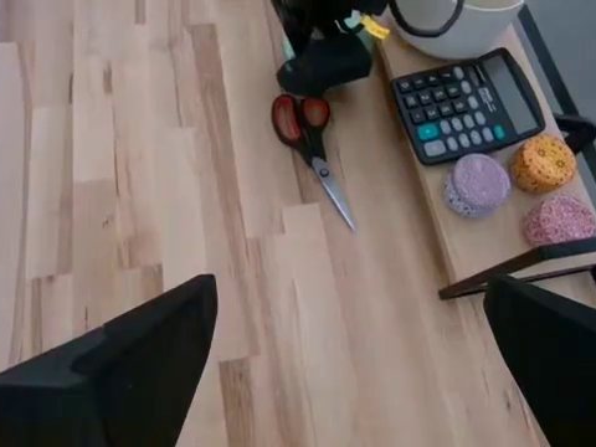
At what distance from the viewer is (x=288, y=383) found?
1.296 feet

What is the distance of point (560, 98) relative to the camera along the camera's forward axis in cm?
169.4

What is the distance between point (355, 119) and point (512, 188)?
0.669 feet

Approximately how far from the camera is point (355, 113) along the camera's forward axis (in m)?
0.515

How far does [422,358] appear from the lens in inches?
16.33

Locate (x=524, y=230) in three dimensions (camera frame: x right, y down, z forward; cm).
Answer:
(24.4, 0.7, 42.1)

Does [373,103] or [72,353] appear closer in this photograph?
[72,353]

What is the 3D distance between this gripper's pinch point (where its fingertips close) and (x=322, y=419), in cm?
32.5

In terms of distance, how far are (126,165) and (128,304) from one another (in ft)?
0.519

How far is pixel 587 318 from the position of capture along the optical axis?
0.074 metres

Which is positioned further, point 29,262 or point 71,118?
point 71,118

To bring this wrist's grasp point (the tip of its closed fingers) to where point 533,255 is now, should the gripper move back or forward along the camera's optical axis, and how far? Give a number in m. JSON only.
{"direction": "forward", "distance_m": 0.175}

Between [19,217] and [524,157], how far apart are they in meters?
0.540

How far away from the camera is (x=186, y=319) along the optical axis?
3.42 inches

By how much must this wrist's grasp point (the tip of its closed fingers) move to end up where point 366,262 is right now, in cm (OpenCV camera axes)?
(6.1, 2.5, 33.8)

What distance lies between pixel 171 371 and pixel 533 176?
0.443 metres

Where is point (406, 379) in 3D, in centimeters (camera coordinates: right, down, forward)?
(11.1, 15.9, 40.6)

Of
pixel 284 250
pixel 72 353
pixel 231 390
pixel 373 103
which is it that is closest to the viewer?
pixel 72 353

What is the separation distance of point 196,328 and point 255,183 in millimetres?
384

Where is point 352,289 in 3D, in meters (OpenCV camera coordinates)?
(0.059, 0.072, 0.434)

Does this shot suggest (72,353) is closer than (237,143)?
Yes

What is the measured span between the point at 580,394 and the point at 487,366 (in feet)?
1.297

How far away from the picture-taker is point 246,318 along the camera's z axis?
16.30 inches

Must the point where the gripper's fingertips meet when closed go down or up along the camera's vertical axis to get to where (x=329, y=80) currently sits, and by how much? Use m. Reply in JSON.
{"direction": "up", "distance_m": 0.167}

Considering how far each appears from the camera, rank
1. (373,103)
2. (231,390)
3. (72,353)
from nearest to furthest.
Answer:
(72,353)
(231,390)
(373,103)

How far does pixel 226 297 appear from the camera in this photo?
42.0 centimetres

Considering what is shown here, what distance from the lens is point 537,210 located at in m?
0.408
